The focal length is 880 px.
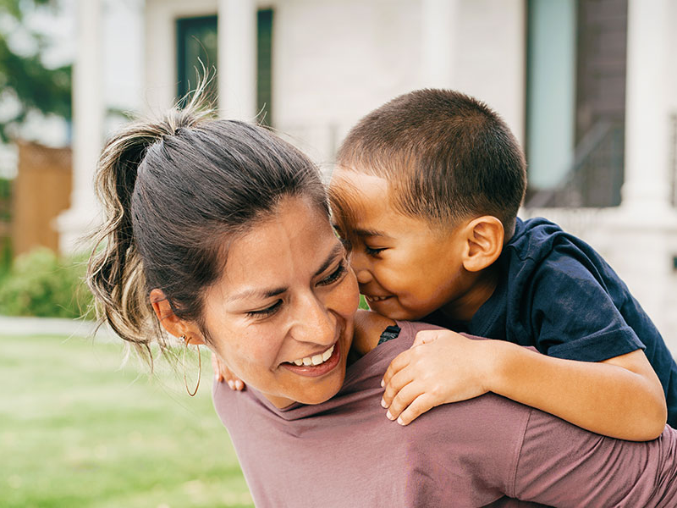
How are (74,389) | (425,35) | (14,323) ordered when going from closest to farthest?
(74,389)
(425,35)
(14,323)

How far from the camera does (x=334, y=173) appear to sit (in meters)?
1.66

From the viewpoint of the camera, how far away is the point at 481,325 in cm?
163

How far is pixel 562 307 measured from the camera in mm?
1482

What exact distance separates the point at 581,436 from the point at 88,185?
11028mm

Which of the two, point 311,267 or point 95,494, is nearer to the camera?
point 311,267

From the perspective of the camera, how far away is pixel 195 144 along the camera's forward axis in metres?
1.37

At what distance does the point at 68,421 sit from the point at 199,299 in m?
5.48

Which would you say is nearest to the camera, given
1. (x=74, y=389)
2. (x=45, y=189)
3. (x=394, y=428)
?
(x=394, y=428)

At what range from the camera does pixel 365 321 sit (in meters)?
1.52

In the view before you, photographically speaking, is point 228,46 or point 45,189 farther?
point 45,189

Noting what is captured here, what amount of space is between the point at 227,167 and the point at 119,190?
334mm

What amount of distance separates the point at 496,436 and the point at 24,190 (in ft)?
46.7

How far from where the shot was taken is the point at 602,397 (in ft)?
4.29

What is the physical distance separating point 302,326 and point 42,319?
10863 mm

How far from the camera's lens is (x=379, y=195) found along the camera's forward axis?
1599mm

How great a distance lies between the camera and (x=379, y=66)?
1098 cm

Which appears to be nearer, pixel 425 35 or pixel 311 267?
pixel 311 267

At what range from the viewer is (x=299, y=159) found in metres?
1.41

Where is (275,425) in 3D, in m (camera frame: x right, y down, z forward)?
(-0.11, 0.29, 1.49)

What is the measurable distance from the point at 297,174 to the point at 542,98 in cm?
906

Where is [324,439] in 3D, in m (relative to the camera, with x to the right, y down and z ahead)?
(-0.02, 0.29, 1.37)

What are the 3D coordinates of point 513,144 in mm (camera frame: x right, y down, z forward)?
(324, -203, 1623)
